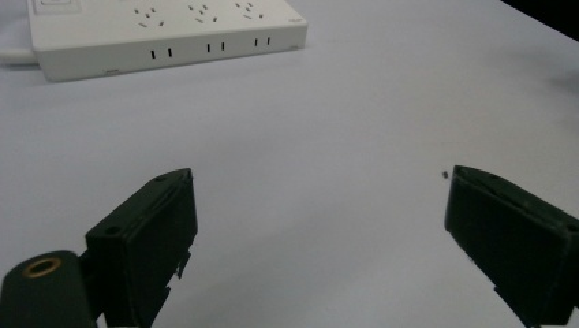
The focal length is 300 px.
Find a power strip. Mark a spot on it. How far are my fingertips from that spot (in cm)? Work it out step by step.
Where the fingertips would meet: at (316, 181), depth ~ 11.2 cm
Power strip: at (99, 37), depth ~ 20.7 cm
Forward = object depth - fingertip depth = 20.7 - 11.2 = 9.5 cm
Right of the fingertips ~ -14.4 cm
Down from the fingertips ~ -9.5 cm
Distance = sqrt(forward**2 + right**2 + down**2) = sqrt(9.5**2 + (-14.4)**2 + (-9.5)**2) = 19.7 cm
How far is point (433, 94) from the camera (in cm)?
28.5
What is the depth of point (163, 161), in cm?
17.9
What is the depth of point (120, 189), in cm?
16.2
